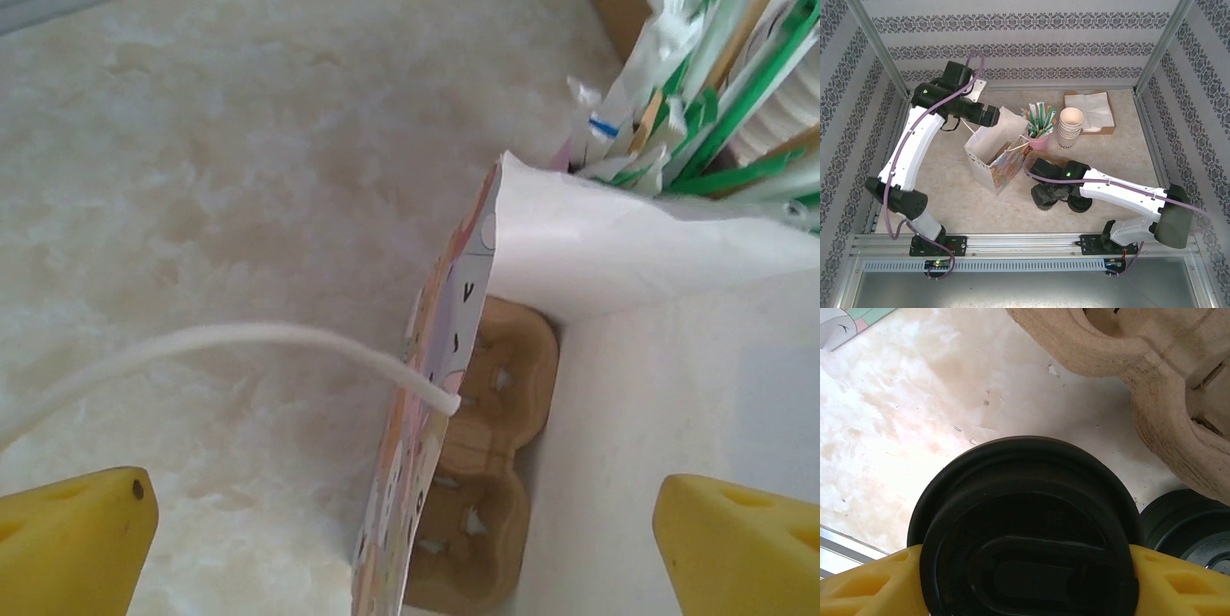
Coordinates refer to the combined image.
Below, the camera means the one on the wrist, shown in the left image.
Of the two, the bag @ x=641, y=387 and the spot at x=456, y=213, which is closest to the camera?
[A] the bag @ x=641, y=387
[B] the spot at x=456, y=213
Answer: A
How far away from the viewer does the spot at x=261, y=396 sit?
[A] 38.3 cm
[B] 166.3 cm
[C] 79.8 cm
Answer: A
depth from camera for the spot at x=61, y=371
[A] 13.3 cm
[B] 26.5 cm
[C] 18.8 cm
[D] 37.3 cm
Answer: D
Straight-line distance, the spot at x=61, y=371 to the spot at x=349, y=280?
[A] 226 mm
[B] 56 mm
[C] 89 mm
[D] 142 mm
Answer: A
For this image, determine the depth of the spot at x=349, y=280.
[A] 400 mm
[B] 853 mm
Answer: A
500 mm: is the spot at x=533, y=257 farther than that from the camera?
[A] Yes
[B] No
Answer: B
